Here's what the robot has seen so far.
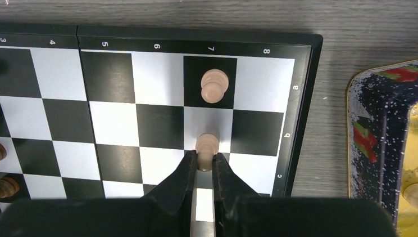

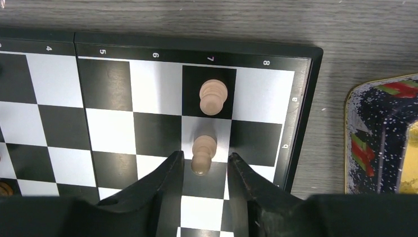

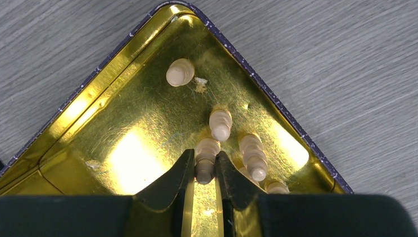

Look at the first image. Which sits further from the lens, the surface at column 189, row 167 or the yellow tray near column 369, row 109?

the yellow tray near column 369, row 109

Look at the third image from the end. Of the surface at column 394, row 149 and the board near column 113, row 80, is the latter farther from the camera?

yep

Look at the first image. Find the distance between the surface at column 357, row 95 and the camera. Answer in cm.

14.6 cm

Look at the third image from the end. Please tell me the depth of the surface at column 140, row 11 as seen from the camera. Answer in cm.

15.2 cm

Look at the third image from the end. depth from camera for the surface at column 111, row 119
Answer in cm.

16.3 cm

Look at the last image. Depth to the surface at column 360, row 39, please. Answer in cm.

15.6 cm

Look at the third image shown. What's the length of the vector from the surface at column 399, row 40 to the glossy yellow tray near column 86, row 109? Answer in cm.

21.4 cm

